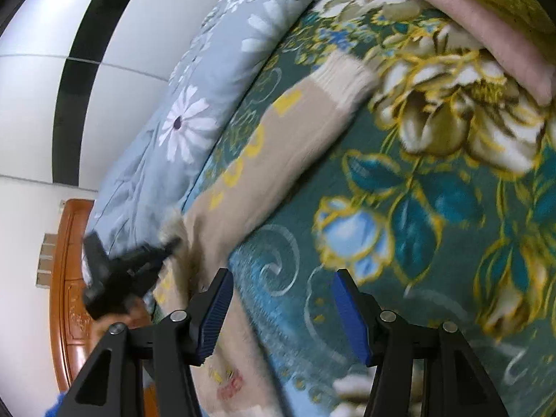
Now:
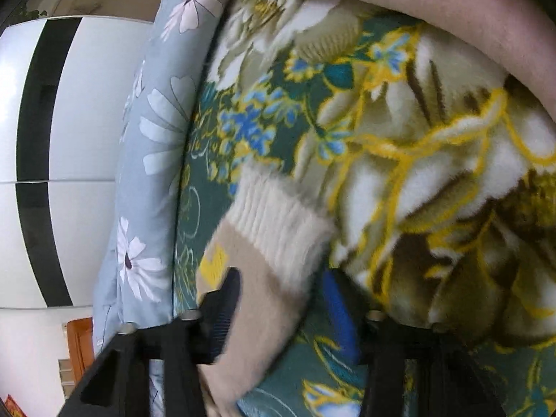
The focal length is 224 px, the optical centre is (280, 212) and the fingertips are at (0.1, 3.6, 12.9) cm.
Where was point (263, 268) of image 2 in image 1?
[325, 99]
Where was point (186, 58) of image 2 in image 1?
out of view
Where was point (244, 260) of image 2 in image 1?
[314, 95]
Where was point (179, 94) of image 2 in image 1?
[290, 10]
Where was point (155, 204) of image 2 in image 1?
[237, 73]
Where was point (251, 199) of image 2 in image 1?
[332, 67]
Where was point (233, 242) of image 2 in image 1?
[310, 87]
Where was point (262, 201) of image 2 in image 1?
[341, 66]
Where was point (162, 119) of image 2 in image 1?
[271, 20]
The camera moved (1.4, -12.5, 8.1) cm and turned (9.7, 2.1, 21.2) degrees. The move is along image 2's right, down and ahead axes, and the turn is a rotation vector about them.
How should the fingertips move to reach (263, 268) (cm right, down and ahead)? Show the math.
Same point in image 1: (325, 99)
Lens distortion: too large to triangulate
Depth by eye ≈ 14.4 cm
Right of the camera = (x - centre x) · depth / focal length = (263 - 280) · 14.4 / 224 = -1.1 cm
Down from the camera = (y - centre y) · depth / focal length = (268 - 212) · 14.4 / 224 = 3.6 cm
Offset = (right, down, depth) - fingertips = (-1.1, 3.6, 14.4) - (0.1, 3.6, 12.9) = (-1.2, 0.0, 1.5) cm
Between the fingers? maybe
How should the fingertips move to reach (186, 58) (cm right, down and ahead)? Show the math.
Same point in image 1: out of view, so can't triangulate
Depth by eye ≈ 19.3 cm
Right of the camera ≈ -10.6 cm
Down from the camera ≈ -17.5 cm
Offset = (right, down, depth) - fingertips = (-10.6, -17.5, 19.3) - (0.1, 3.6, 12.9) = (-10.7, -21.1, 6.4) cm
Between the fingers? no
